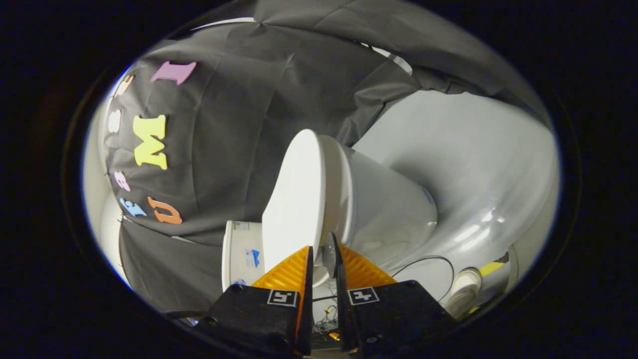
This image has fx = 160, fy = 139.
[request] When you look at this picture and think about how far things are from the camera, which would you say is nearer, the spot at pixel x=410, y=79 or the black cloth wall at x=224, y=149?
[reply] The spot at pixel x=410, y=79
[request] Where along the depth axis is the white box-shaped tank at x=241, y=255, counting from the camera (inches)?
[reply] 18.0 in
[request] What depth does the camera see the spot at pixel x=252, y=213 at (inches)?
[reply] 47.7 in
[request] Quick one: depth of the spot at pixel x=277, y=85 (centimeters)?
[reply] 65.5 cm
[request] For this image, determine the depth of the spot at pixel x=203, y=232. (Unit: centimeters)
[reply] 113.2 cm
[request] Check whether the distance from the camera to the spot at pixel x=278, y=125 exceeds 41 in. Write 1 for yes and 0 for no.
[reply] 0
